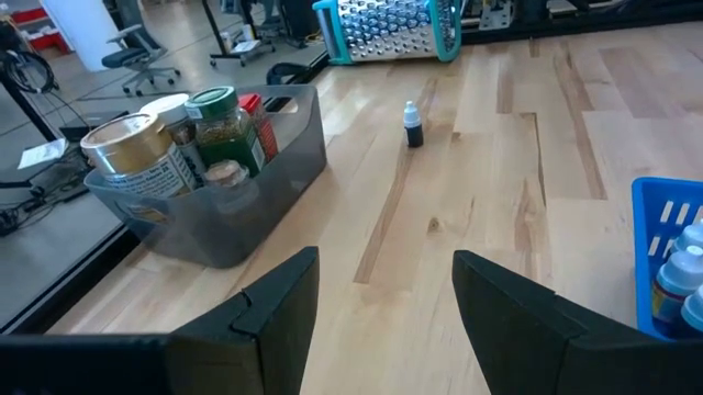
Of the white cap located at [167, 105] or the small bottle located at [411, 116], which would a left-moving sweep hit last?
Answer: The white cap.
After rotating the picture half a turn, is the small bottle located at [411, 116] on the right or left of the white cap located at [167, 105]?
Answer: Left.
